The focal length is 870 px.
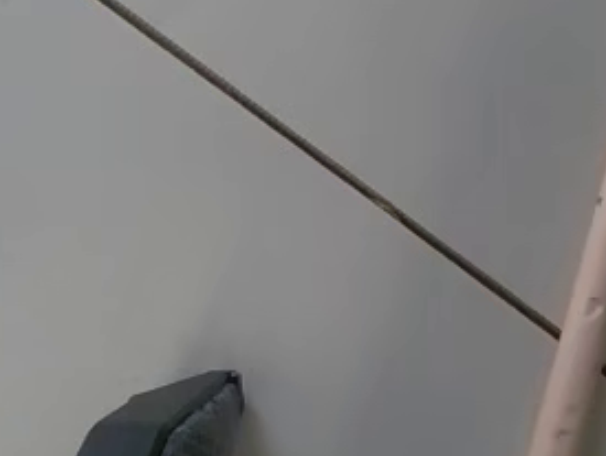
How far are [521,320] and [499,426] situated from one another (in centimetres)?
1.4

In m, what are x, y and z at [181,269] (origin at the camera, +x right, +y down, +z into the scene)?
(-0.014, 0.005, 0.107)

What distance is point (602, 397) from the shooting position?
4.25 inches

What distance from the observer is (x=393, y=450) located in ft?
0.338

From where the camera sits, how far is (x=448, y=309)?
11.0cm

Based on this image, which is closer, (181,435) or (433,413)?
(181,435)

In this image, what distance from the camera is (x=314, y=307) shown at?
108mm

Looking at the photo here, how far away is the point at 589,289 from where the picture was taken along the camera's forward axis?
0.111m

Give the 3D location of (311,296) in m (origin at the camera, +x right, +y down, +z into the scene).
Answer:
(0.001, 0.009, 0.108)

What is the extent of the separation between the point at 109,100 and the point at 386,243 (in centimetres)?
3.9

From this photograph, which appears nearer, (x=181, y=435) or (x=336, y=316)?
(x=181, y=435)

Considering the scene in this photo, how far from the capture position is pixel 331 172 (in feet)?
0.374

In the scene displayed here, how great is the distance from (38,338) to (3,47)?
37 millimetres

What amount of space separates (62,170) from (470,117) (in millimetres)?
53

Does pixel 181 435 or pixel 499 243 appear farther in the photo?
pixel 499 243

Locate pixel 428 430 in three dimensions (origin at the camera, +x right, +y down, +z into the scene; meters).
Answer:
(0.015, 0.025, 0.104)

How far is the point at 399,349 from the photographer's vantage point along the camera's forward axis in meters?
0.107

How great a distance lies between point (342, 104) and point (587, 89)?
35 mm

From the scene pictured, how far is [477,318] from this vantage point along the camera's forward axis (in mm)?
110

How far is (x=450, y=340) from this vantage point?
4.28 inches

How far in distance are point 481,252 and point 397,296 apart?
0.043 feet
